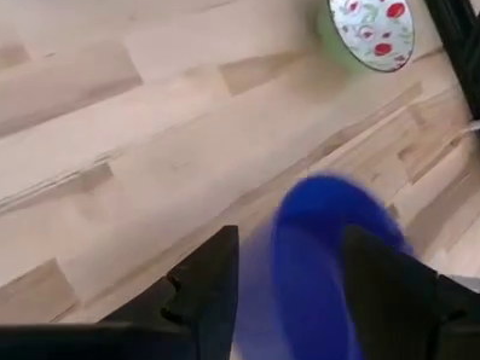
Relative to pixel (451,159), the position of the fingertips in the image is lower.
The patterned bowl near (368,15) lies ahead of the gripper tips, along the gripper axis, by 15 in.
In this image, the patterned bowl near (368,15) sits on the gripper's right.
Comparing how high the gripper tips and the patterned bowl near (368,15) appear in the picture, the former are lower.
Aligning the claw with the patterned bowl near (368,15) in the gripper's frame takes 5 in right and 3 in up.
